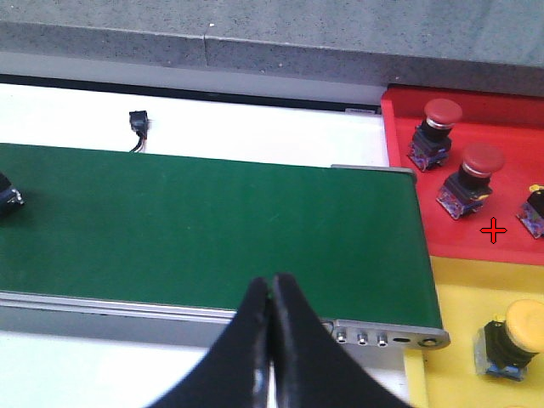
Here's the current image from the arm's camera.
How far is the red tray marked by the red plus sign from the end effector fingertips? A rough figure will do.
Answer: Roughly 383 mm
